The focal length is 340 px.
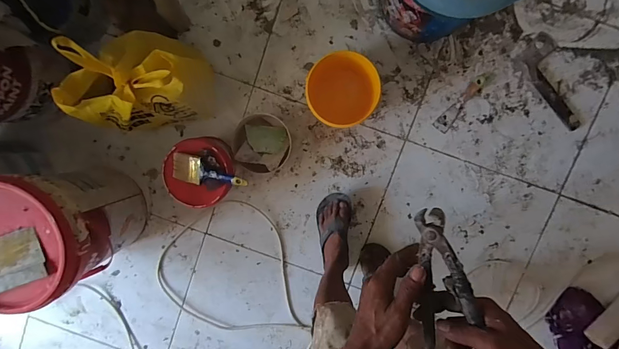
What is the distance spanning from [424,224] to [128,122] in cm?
80.4

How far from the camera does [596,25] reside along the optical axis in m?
0.96

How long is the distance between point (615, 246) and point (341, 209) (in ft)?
2.74

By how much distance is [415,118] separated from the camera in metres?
1.03

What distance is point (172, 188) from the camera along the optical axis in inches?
35.32

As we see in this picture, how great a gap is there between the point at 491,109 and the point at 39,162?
4.525 ft

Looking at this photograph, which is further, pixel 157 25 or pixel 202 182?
pixel 157 25

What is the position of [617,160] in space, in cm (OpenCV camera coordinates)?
(90.6, -4.2, 100.7)

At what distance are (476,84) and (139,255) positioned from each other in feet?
3.85

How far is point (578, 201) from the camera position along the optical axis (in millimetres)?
1029

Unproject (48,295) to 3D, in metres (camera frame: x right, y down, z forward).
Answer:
(-0.569, 0.264, 0.748)

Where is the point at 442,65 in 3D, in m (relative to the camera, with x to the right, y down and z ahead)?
(0.390, -0.318, 1.007)

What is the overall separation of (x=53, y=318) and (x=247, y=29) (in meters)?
1.14

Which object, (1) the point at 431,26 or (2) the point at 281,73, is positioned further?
(2) the point at 281,73

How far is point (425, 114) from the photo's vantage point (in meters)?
1.03

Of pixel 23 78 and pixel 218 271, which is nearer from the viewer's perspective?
pixel 23 78

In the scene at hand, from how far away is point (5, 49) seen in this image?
76.2 cm

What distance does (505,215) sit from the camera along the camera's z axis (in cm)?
105.1

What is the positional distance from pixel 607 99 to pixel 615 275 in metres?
0.53

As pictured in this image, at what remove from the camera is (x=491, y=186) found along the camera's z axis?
104.3 cm

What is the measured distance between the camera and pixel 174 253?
1118 millimetres
